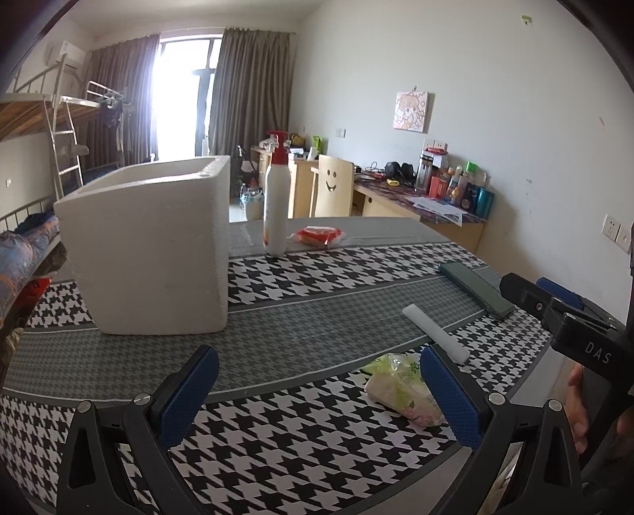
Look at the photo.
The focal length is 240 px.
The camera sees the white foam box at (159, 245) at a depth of 17cm.
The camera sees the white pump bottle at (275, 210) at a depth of 36cm.
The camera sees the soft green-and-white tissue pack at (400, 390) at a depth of 19cm.
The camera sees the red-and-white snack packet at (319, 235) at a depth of 44cm.
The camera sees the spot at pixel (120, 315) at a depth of 19cm.
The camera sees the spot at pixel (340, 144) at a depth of 213cm.
